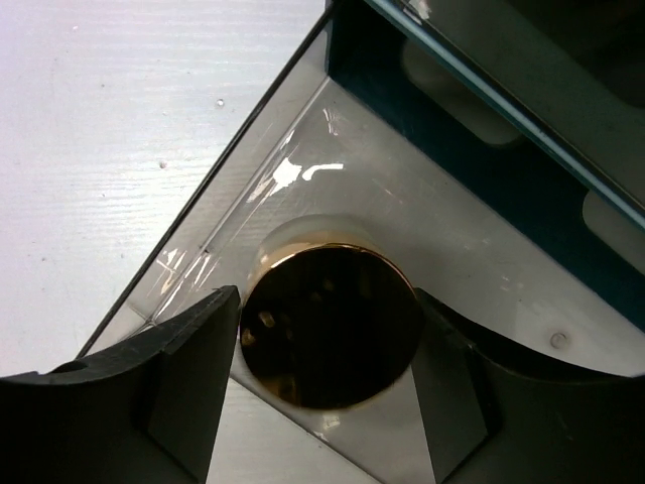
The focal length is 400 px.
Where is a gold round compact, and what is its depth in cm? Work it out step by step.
Position in the image: (333, 318)
Edge pixels: (256, 377), (386, 259)
Apparent size = √((386 − 256)² + (377 − 259)²) = 176 px
Physical size ≈ 5.6 cm
Depth = focal length × physical size / apparent size = 400 × 5.6 / 176 = 12.7 cm
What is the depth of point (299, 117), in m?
0.180
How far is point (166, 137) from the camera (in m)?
0.180
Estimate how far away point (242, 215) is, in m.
0.183
